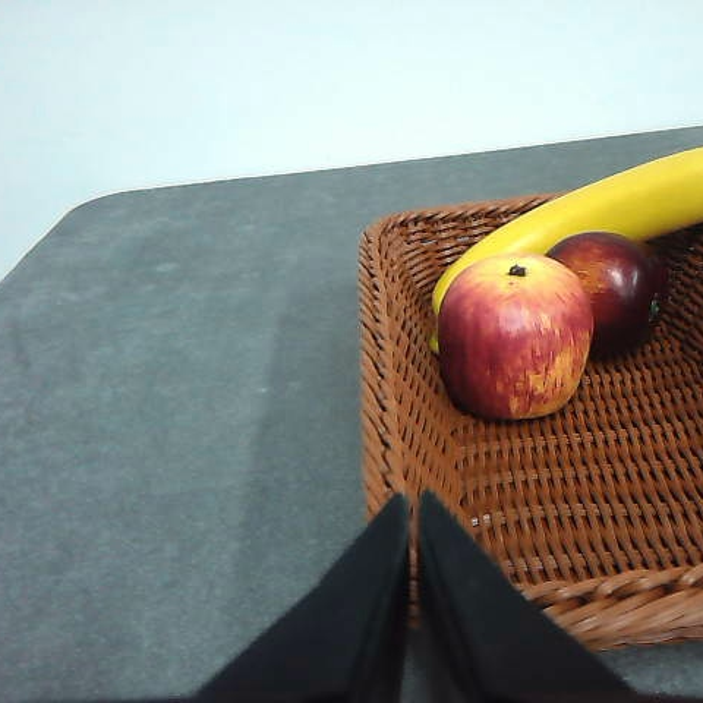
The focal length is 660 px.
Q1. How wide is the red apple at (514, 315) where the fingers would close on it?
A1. 6.6 centimetres

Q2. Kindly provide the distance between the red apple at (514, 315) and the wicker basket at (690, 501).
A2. 10.1 centimetres

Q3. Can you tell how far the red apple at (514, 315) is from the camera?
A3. 27.4 centimetres

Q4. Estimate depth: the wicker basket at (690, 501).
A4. 26.4 centimetres

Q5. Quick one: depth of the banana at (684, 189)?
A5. 33.6 centimetres

